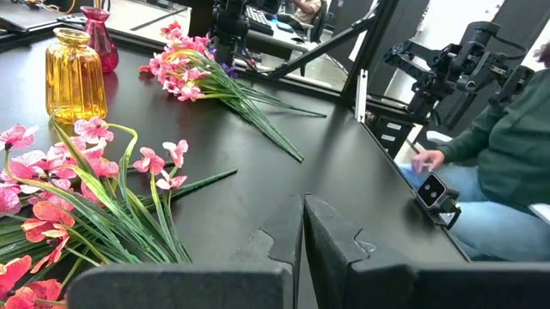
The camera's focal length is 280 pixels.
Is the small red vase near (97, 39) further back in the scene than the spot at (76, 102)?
Yes.

